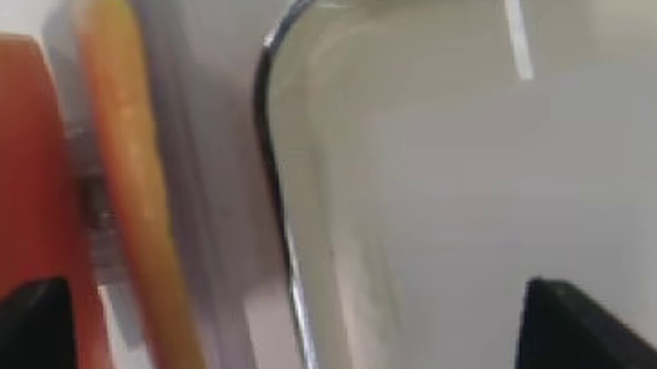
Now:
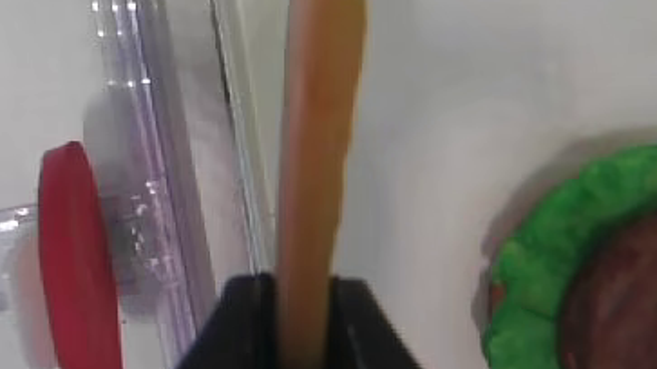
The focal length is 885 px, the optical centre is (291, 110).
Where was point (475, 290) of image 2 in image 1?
out of view
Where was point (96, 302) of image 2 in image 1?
out of view
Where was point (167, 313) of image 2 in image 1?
out of view
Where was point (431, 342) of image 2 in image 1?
out of view
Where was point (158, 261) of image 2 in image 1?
out of view
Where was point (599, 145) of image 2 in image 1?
out of view
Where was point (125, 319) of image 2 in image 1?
out of view
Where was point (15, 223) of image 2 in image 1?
out of view
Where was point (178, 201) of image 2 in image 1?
out of view
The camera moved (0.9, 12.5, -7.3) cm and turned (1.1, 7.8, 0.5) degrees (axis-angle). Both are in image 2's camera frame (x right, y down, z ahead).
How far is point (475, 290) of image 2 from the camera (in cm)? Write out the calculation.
Match in image 1: out of view, so can't triangulate
Estimated depth ≈ 32.2 cm
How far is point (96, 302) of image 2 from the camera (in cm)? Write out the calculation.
Match in image 1: out of view, so can't triangulate
Estimated depth ≈ 22.7 cm
